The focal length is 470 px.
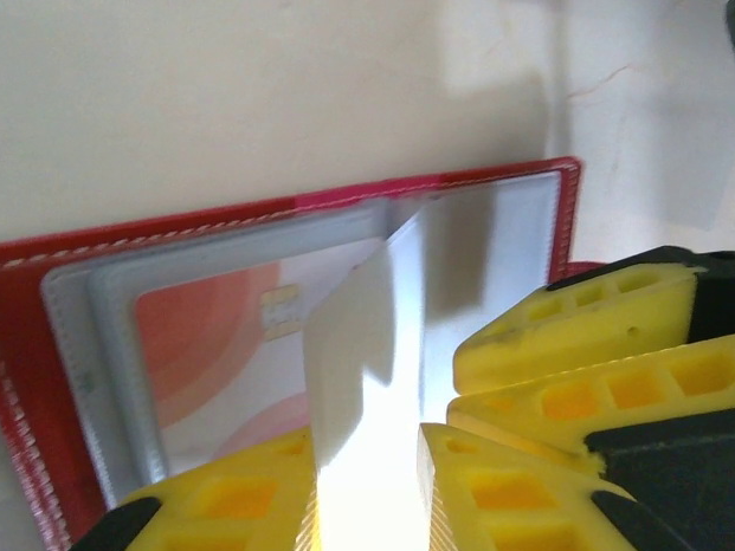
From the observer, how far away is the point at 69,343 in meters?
0.08

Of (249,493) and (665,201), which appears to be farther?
(665,201)

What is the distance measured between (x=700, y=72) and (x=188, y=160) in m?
0.21

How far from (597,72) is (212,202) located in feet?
0.44

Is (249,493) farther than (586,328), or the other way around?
(586,328)

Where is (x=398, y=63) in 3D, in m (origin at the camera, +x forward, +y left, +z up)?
(0.108, -0.007, 0.049)

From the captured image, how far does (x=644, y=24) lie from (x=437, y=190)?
0.355 ft

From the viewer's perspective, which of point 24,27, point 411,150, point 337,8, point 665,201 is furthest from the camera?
point 665,201

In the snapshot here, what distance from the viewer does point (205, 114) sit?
0.284ft

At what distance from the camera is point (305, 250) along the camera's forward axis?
100 mm

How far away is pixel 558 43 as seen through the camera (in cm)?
13.7

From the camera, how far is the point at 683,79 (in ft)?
0.62

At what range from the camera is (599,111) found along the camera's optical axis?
0.16 meters

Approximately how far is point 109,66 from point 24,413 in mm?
61

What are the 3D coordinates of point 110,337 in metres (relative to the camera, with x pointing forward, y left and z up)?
(0.081, 0.045, -0.011)

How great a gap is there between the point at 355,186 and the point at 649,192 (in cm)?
15.5

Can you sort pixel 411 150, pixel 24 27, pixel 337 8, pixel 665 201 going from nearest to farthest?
pixel 24 27, pixel 337 8, pixel 411 150, pixel 665 201

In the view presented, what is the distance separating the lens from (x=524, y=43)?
13.0cm

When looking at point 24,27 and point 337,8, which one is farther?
point 337,8

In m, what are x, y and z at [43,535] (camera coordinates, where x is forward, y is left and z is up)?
(0.092, 0.064, -0.052)

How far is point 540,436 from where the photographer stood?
0.08 m

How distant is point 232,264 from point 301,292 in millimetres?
17

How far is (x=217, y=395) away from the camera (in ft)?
0.32
